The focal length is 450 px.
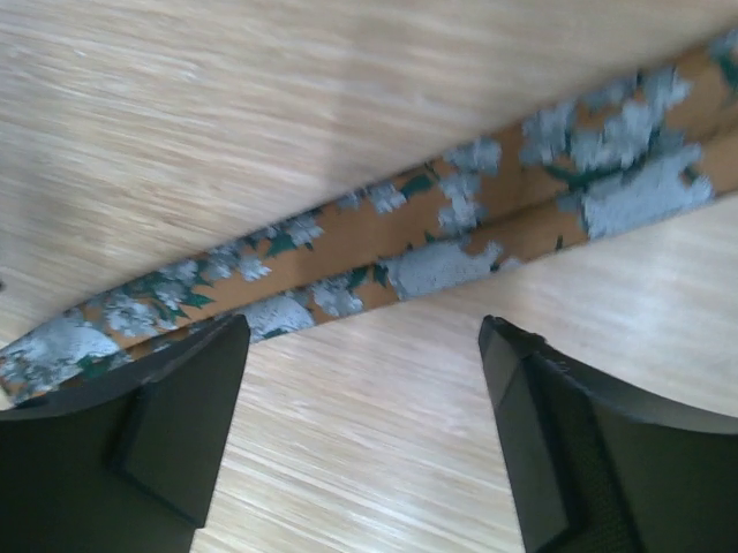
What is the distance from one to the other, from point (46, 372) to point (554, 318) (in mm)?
253

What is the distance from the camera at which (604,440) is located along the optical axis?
7.6 cm

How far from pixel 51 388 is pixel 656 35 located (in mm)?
317

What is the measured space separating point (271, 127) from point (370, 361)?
11.5cm

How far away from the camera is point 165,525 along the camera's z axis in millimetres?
94

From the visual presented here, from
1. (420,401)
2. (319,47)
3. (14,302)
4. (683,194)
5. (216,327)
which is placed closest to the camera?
(216,327)

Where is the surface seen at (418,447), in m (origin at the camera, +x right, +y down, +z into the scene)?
(0.022, 0.081, 0.213)

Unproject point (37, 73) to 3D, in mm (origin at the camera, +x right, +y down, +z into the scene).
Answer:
(-168, -103, 226)

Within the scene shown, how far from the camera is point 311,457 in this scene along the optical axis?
0.230m

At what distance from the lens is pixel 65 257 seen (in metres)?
0.246

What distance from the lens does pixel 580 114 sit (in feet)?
0.517

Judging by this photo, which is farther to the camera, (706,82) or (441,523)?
(441,523)

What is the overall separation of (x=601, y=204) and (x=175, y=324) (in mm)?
194

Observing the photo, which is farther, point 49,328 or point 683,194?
point 49,328

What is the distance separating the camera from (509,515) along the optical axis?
0.208 m

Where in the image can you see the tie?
(404, 247)

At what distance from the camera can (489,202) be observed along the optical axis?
170mm

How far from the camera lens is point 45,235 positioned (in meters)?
0.246
